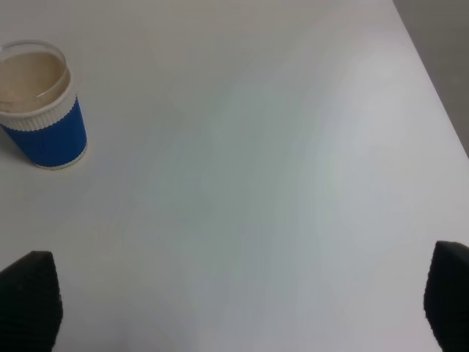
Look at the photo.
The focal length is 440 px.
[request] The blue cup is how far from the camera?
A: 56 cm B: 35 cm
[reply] B: 35 cm
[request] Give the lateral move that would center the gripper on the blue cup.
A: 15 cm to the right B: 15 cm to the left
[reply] B: 15 cm to the left
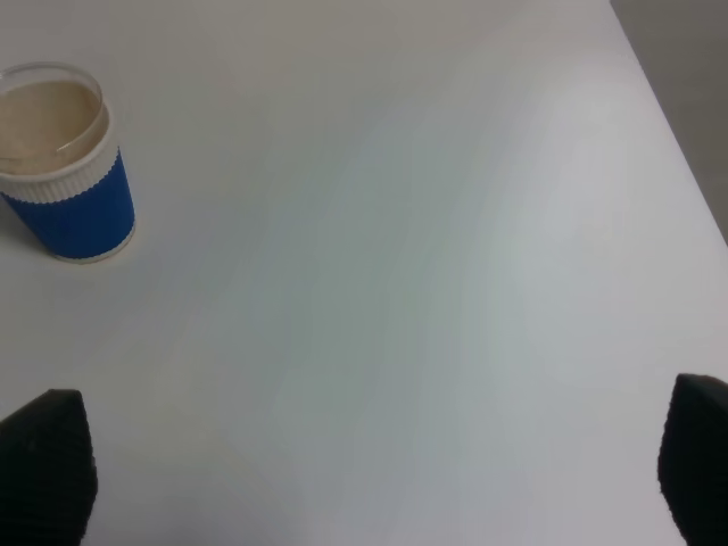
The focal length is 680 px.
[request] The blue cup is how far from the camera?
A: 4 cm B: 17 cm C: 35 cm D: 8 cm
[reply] C: 35 cm
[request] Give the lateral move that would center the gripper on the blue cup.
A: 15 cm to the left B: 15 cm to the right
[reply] A: 15 cm to the left
